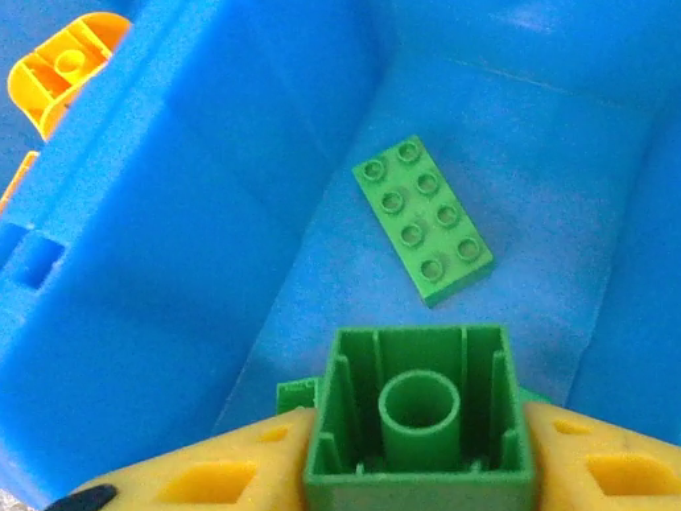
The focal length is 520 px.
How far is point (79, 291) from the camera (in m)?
0.119
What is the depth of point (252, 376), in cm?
20.8
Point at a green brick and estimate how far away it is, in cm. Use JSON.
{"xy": [438, 244], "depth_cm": 20.1}
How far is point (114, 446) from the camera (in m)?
0.148
